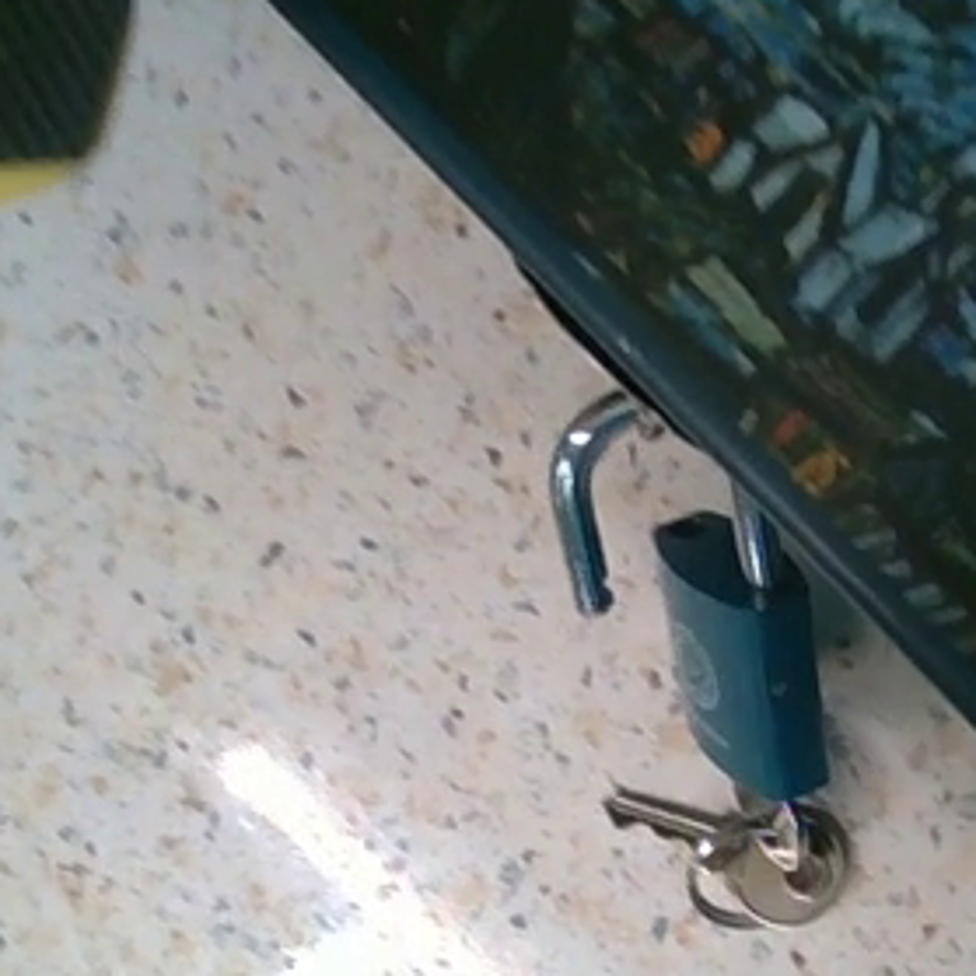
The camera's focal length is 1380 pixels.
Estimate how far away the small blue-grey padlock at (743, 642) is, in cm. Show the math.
Actual span ≈ 3.2 cm
Endpoints: (725, 519), (767, 799)
Span in the image = √((767 − 725)² + (799 − 519)²) = 283 px
Depth = focal length × actual span / span in the image = 1380 × 3.2 / 283 = 15.6 cm
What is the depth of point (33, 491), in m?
0.206
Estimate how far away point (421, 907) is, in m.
0.184
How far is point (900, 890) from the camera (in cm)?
16.3
